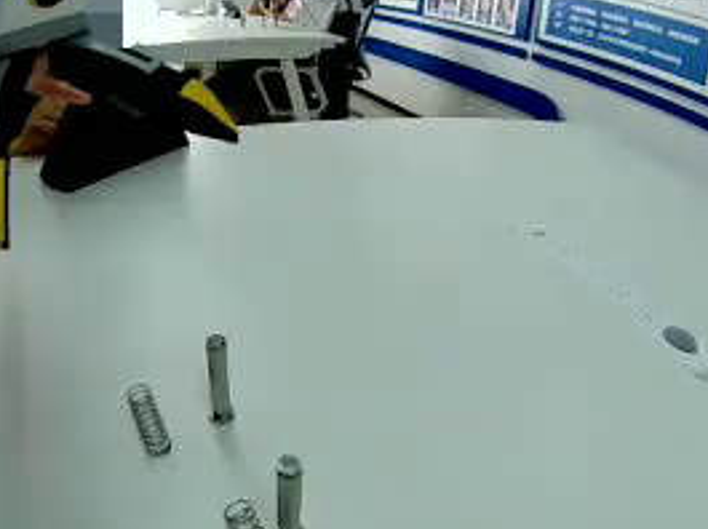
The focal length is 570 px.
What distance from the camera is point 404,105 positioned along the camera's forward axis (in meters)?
4.149

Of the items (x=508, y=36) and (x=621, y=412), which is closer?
(x=621, y=412)

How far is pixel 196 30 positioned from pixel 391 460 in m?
2.578

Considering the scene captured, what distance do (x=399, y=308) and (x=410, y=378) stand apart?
87 millimetres

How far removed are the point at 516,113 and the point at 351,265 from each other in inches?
112.28

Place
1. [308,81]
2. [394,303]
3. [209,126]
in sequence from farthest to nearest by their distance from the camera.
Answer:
1. [308,81]
2. [394,303]
3. [209,126]

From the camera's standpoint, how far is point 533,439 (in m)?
0.335

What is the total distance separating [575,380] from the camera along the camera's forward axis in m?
0.392

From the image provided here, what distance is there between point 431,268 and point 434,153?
37.4 cm

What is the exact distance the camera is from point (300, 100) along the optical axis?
2.332m

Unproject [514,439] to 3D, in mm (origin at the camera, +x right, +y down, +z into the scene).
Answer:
(102, 109, 335)

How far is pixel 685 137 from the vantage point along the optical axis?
6.789 ft

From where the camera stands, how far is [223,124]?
32.9 cm

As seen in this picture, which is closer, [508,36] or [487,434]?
[487,434]

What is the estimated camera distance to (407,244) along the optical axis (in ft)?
1.849

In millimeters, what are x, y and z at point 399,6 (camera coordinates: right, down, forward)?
(345, -1955, 3943)

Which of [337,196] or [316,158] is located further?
[316,158]

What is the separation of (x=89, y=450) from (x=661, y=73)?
8.364ft

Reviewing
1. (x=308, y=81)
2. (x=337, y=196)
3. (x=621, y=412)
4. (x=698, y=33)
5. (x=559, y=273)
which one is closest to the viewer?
(x=621, y=412)

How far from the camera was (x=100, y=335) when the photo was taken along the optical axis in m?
0.392

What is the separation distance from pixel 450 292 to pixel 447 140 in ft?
1.673

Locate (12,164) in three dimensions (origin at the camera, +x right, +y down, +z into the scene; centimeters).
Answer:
(-50.7, -16.3, 72.5)

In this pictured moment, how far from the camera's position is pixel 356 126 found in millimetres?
947
